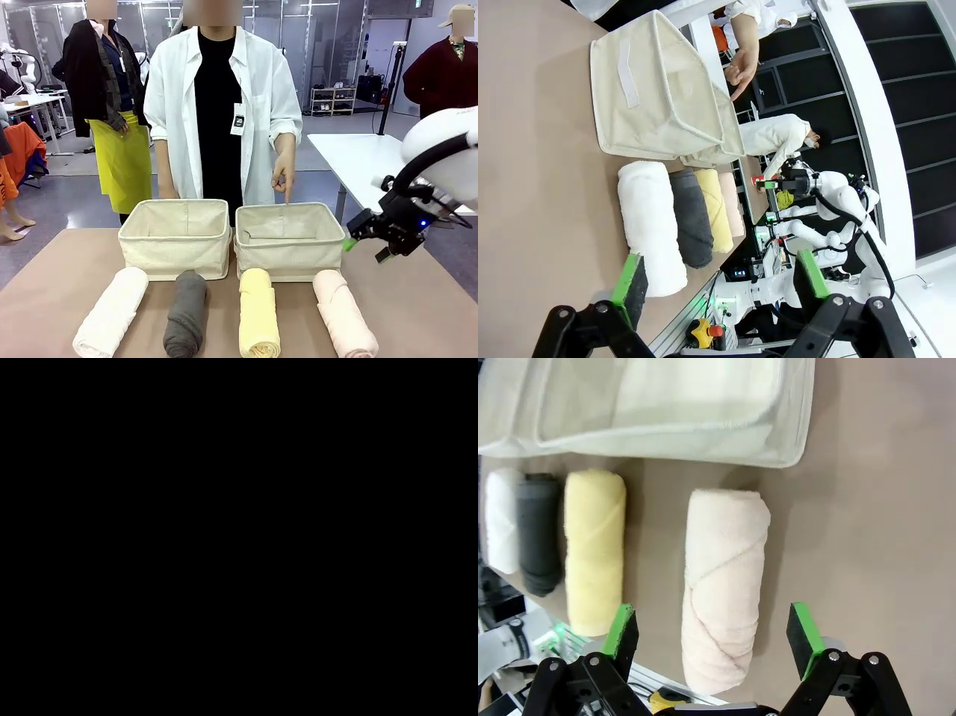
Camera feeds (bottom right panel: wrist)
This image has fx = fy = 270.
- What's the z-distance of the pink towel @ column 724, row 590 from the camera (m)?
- 0.23 meters
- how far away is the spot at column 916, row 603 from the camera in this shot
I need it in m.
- 0.22 meters
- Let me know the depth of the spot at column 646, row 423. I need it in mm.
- 315 millimeters
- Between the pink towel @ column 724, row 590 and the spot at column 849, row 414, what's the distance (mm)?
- 208 millimeters
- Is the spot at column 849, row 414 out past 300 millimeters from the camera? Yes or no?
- no
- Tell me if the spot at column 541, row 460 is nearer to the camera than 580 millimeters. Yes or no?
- yes
